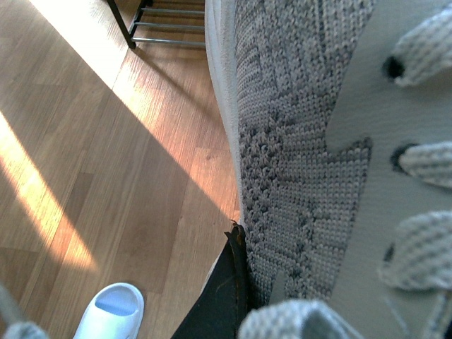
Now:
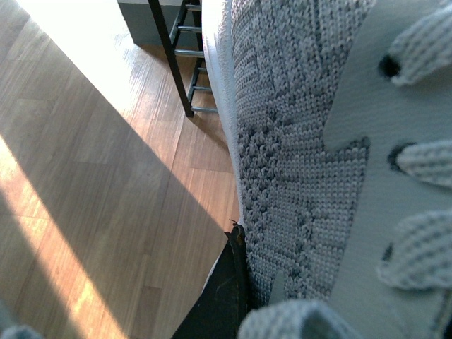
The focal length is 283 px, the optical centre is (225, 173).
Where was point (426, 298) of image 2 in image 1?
on the gripper
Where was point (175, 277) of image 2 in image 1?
[176, 277]
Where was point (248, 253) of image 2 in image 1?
on the gripper
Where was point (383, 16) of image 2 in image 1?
moved
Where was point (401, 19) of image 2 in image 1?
moved
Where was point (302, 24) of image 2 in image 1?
moved
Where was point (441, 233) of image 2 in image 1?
moved
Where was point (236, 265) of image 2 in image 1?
on the gripper
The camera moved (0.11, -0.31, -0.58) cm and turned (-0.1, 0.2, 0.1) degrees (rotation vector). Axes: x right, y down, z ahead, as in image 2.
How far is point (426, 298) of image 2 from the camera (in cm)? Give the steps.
In image 1: it moves with the camera, so can't triangulate
Depth ≈ 4.9 cm
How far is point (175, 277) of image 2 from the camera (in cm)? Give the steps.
In image 1: (176, 277)
Lens distortion: small
Corrected for the turn = (176, 277) rotated by (0.1, -0.2, -0.1) degrees = (175, 277)
Disparity in x = 175 - 175 = 0 px, too small to triangulate
Depth ≈ 52.8 cm
